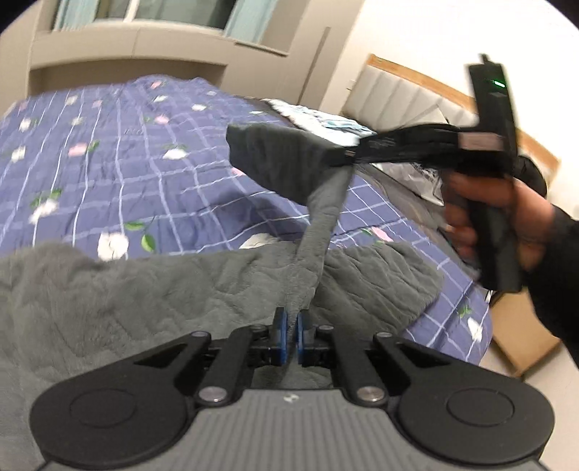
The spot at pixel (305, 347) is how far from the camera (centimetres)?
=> 9.8 centimetres
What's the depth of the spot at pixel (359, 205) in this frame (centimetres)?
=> 53.2 centimetres
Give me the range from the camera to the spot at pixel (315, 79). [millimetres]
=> 1995 millimetres
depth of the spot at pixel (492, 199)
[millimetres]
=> 150 millimetres
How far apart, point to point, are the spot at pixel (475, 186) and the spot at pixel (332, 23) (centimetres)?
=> 237.8 centimetres
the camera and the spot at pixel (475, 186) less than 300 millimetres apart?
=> Yep
